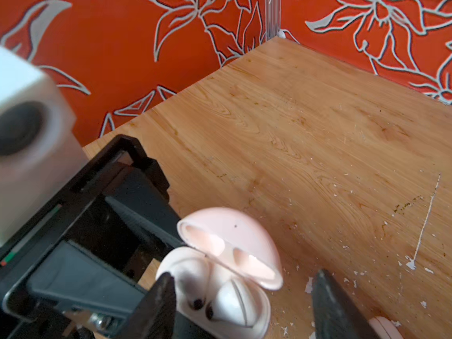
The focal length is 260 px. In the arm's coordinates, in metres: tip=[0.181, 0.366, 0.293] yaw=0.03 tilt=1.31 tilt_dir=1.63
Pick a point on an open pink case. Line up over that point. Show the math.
Open pink case: pixel (244, 237)
Going straight down, the gripper lands at: (249, 292)
Error right in the picture ≈ -0.002 m
Error up in the picture ≈ 0.016 m
Picture right, in the arm's axes = (cos(yaw), sin(yaw)) = (cos(0.03), sin(0.03)) = (1.000, 0.030)
Picture up, in the arm's axes = (-sin(yaw), cos(yaw)) = (-0.030, 1.000)
Move = error right × picture right + error up × picture up = -0.002 × (1.000, 0.030) + 0.016 × (-0.030, 1.000) = (-0.002, 0.016) m
Target = tip + move = (0.181, 0.366) + (-0.002, 0.016) = (0.179, 0.382) m
Length of the move = √((-0.002)² + 0.016²) = 0.016 m
Lined up before moving (within 0.02 m)? 0.016 < 0.02, so yes
